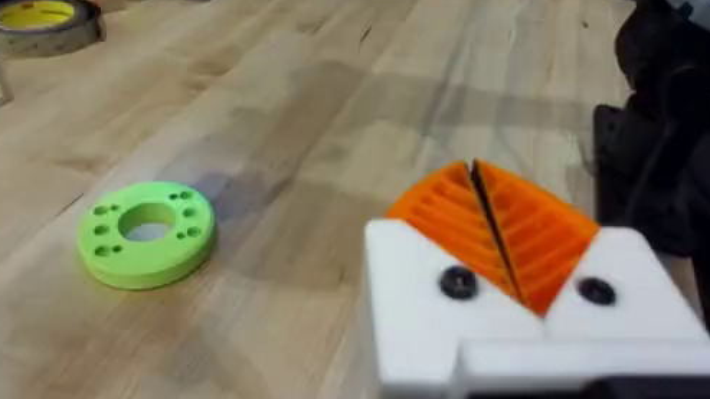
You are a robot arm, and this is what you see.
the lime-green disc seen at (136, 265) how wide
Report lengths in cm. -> 8.7 cm
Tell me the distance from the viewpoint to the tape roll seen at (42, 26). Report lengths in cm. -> 58.2 cm
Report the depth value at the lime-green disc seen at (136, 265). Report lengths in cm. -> 32.9 cm
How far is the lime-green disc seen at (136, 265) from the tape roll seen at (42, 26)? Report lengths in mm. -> 388 mm
